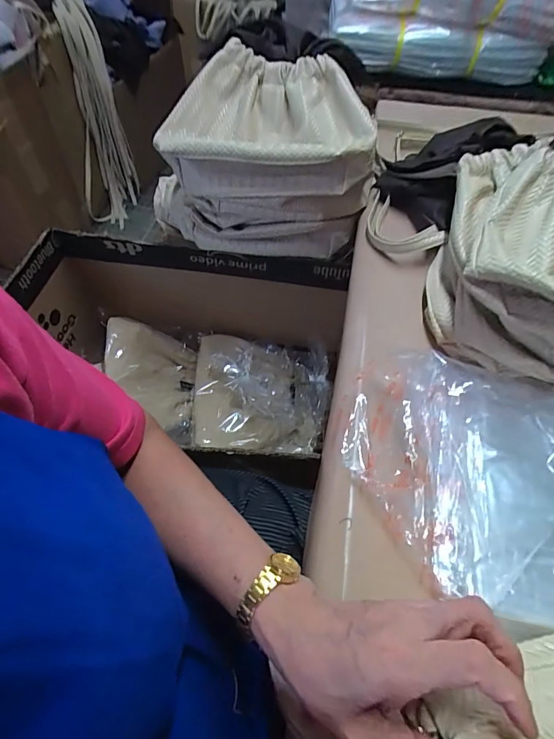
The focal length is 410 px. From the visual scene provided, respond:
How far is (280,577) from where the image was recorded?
28.6cm

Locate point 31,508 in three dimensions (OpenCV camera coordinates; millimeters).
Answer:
(-113, 64, 189)

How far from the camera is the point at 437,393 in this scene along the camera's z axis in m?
0.450

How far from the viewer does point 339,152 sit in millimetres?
526

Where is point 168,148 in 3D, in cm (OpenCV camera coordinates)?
(-15.7, -32.0, 59.0)

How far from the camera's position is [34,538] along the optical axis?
18.0cm

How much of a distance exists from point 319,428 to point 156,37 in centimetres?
207.9

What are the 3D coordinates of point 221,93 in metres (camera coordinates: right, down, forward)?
(-0.085, -0.420, 0.622)

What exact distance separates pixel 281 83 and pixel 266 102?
0.141ft

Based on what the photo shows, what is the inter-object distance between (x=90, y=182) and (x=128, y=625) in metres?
1.939

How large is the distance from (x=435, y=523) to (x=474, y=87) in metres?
1.092

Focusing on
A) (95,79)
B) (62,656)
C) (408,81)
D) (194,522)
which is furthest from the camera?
(95,79)

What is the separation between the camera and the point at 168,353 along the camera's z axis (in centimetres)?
100.3

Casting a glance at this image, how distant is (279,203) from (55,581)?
56.4 cm

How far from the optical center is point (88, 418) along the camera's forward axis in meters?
0.297

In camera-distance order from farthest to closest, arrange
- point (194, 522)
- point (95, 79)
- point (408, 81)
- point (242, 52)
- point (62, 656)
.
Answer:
point (95, 79) → point (408, 81) → point (242, 52) → point (194, 522) → point (62, 656)

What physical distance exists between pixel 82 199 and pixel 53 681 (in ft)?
6.217

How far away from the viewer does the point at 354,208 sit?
65.7cm

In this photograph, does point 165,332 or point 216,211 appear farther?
point 165,332

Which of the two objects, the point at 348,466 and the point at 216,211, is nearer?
the point at 348,466

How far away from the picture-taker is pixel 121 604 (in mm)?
222

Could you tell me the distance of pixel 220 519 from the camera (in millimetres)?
322

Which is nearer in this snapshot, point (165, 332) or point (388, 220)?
point (388, 220)
